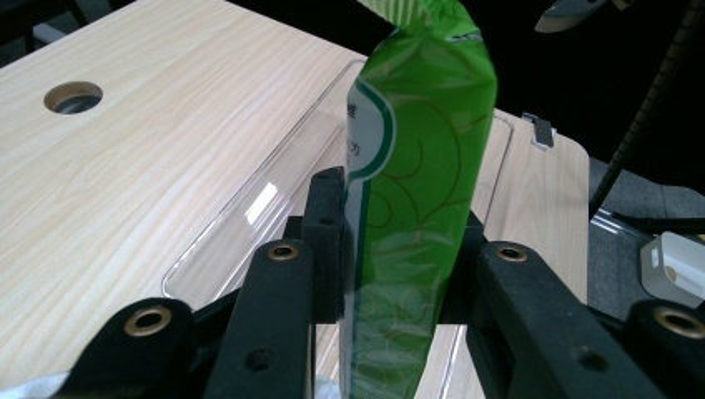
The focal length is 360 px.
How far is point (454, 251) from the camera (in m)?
0.075
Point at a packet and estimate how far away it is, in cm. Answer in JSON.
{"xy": [421, 93], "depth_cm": 5.8}
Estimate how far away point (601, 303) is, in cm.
104.6
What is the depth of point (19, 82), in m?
0.352
